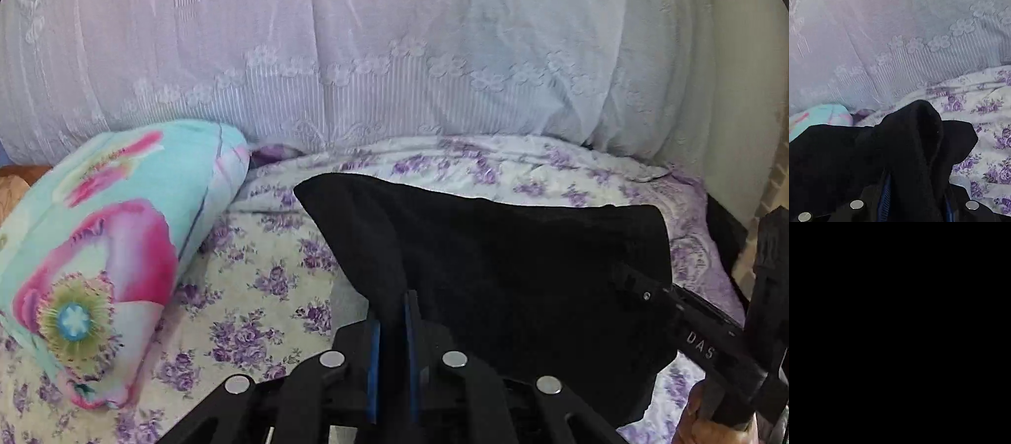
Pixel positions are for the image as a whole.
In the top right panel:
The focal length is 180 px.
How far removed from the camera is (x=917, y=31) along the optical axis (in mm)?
376

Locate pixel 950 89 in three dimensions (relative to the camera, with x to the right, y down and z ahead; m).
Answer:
(0.108, -0.047, 0.370)

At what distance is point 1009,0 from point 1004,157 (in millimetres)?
306

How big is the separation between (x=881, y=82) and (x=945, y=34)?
0.229 m

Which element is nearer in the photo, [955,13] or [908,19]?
[955,13]

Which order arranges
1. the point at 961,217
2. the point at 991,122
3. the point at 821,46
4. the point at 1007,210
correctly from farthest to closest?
the point at 821,46 > the point at 991,122 > the point at 1007,210 > the point at 961,217

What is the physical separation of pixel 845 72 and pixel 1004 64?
1.475 ft

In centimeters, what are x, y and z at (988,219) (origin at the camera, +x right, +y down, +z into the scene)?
(3.9, 4.9, 6.1)

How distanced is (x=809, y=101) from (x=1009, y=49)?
0.692 m

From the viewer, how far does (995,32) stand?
29.1cm

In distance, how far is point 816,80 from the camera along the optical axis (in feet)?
1.930

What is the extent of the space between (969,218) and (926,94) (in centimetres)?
34.7

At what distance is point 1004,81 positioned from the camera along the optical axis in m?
0.306

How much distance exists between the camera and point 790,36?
1.792 ft

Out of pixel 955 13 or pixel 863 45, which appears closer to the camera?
pixel 955 13

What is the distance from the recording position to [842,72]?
1.767 feet

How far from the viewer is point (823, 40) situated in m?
0.509

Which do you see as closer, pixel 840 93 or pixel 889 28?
pixel 889 28

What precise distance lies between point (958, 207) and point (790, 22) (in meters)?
0.754

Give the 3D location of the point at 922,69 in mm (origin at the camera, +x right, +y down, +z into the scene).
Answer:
(53, -99, 410)

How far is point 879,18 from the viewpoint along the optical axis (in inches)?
16.23

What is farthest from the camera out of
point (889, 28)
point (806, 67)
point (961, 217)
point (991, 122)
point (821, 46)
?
point (806, 67)

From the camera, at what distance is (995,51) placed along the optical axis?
31.2 centimetres
